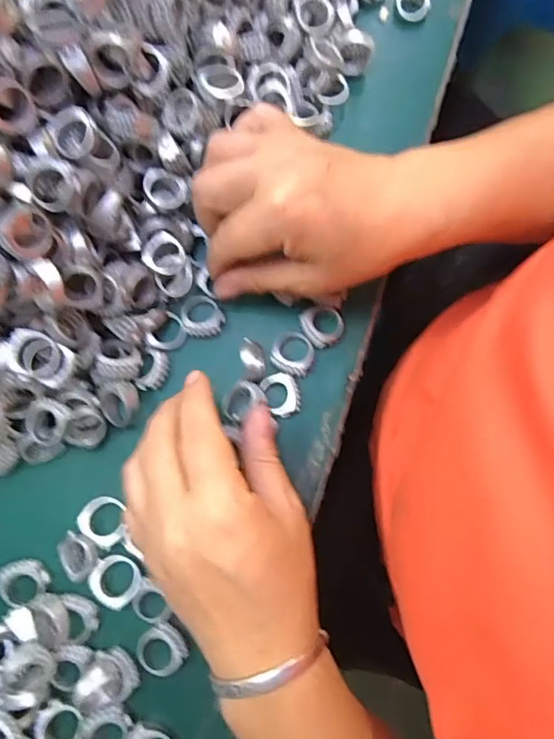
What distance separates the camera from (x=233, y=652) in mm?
224

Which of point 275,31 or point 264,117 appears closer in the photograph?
point 264,117

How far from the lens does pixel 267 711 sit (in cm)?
21.7

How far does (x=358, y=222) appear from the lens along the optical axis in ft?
0.820

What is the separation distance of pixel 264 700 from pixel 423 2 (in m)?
0.415

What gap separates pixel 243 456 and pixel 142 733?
0.149 meters

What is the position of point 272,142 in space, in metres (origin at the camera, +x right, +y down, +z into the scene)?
(-0.002, -0.113, 0.261)

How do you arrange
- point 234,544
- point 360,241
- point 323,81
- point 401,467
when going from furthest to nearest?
point 323,81 > point 401,467 > point 360,241 > point 234,544

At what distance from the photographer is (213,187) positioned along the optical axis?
26.0 cm

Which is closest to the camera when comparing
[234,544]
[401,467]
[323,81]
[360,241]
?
[234,544]

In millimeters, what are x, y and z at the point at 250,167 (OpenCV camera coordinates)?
(-13, -98, 255)

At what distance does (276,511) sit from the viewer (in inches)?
9.60

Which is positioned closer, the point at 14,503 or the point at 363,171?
the point at 363,171

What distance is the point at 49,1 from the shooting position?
10.16 inches

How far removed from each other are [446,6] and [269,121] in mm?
187

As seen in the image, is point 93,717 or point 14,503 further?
point 14,503

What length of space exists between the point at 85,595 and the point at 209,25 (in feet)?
1.080

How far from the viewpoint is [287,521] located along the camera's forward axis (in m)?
0.242

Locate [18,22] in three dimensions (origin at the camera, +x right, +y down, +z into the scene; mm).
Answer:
(-123, -166, 251)

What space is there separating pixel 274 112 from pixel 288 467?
0.191 meters

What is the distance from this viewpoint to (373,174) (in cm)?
25.7

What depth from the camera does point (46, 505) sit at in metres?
0.298

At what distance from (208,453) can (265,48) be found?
237mm
